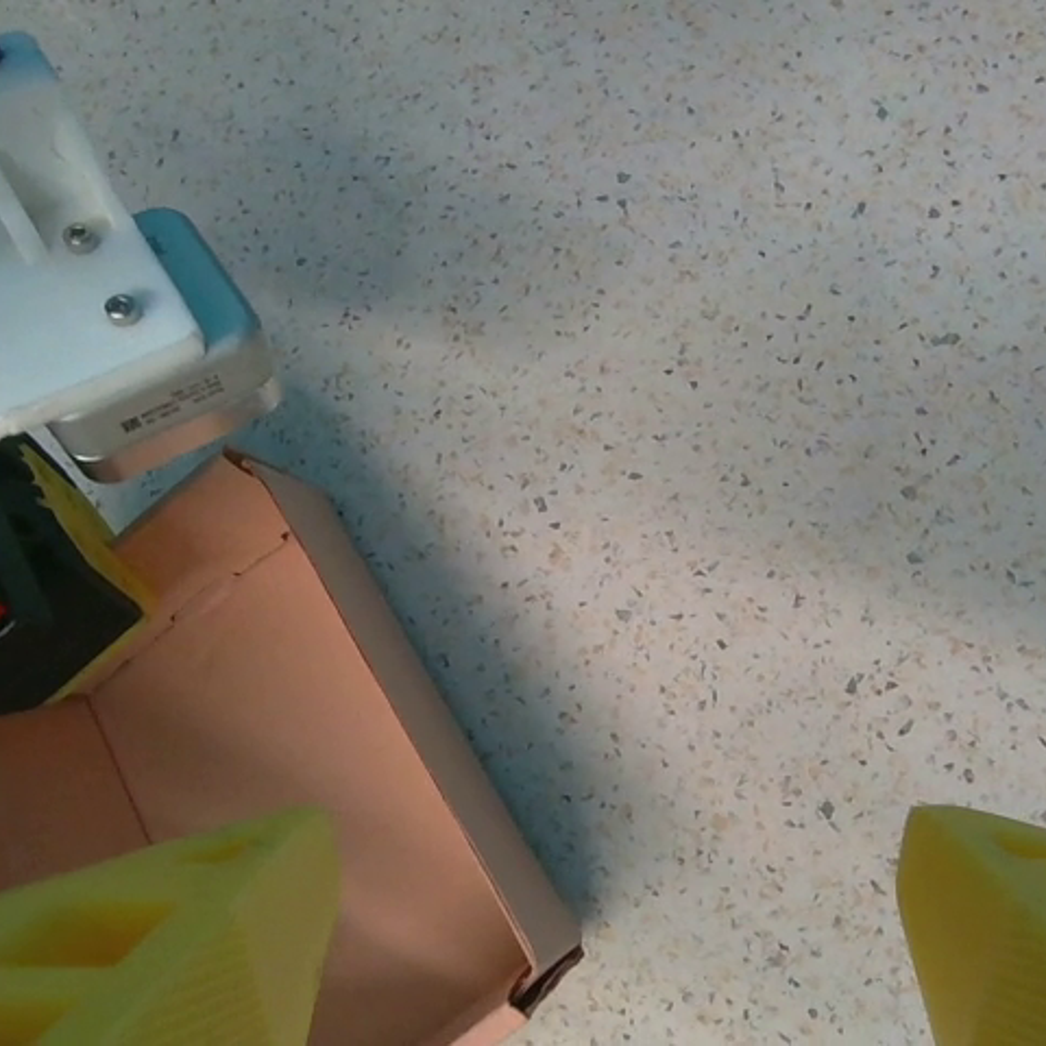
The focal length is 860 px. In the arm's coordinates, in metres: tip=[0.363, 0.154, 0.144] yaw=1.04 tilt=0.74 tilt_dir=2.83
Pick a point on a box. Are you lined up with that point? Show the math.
Box: pixel (273, 691)
Going straight down, the gripper lands at: (714, 794)
Offset right in the image ≈ -0.127 m
Offset up in the image ≈ 0.027 m
Image right, in the arm's axes = (cos(yaw), sin(yaw)) = (cos(1.04), sin(1.04)) = (0.506, 0.862)
Image up, in the arm's axes = (-sin(yaw), cos(yaw)) = (-0.862, 0.506)
Move = offset right × image right + offset up × image up = -0.127 × (0.506, 0.862) + 0.027 × (-0.862, 0.506) = (-0.088, -0.096) m
Target = tip + move = (0.363, 0.154) + (-0.088, -0.096) = (0.275, 0.058) m
Distance to move = √((-0.088)² + (-0.096)²) = 0.130 m
Lined up (within 0.02 m)? 0.130 ≥ 0.02, so no
